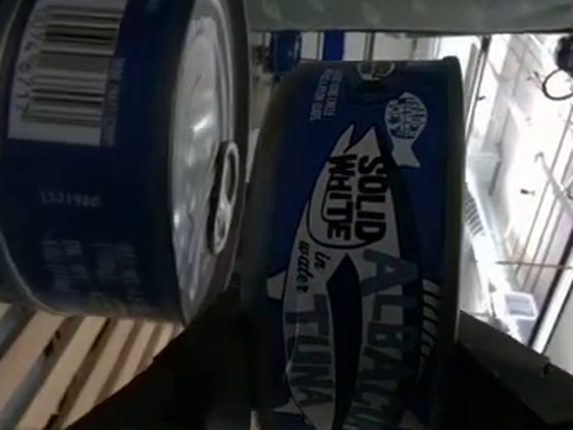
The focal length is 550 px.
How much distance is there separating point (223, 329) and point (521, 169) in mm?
5170

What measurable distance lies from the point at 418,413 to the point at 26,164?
0.080m

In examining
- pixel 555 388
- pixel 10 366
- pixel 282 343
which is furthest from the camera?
pixel 10 366

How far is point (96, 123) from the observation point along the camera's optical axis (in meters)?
0.096

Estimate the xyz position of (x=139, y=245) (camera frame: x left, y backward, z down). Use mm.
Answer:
(27, -100, 6)

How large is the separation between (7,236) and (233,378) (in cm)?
5.5

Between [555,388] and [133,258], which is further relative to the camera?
[133,258]

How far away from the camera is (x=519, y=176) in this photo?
4.794 meters

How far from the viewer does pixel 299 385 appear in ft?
0.288

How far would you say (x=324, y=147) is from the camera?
0.086 metres

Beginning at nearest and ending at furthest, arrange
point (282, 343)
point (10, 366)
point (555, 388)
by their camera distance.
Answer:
1. point (555, 388)
2. point (282, 343)
3. point (10, 366)

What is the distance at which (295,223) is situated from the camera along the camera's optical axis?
0.084 meters

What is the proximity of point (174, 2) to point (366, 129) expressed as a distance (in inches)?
1.77

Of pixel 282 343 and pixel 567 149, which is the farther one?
pixel 567 149

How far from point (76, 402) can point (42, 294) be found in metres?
0.122

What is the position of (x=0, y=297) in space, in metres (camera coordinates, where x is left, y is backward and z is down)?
(0.062, -0.118, 0.018)

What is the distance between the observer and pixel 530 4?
5.073 feet

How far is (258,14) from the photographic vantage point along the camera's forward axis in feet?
5.180

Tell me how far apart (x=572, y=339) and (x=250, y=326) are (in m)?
4.504

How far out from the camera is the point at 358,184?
0.276ft

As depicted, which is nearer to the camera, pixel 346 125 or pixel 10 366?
pixel 346 125

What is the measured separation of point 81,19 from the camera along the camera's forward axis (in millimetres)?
100

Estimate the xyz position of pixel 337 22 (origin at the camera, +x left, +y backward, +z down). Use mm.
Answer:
(-148, -1586, -556)
